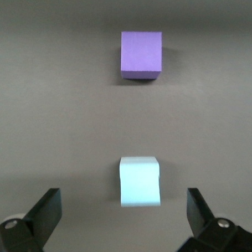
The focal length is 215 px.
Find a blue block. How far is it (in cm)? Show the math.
Position in the image: (139, 181)
Edge pixels: (119, 181), (159, 181)
Size in the image = 159 - 119 = 40 px
Actual size ≈ 6.0 cm
Depth = focal length · actual size / size in the image = 215 · 6.0 / 40 = 32.2 cm
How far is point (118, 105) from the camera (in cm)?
38.1
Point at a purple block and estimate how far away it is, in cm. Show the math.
Position in the image: (141, 55)
Edge pixels: (141, 79), (142, 31)
Size in the image = √((142 - 141)² + (79 - 31)²) = 48 px
Actual size ≈ 7.6 cm
Depth = focal length · actual size / size in the image = 215 · 7.6 / 48 = 34.0 cm
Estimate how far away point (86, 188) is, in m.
0.379
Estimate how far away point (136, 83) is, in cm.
38.1
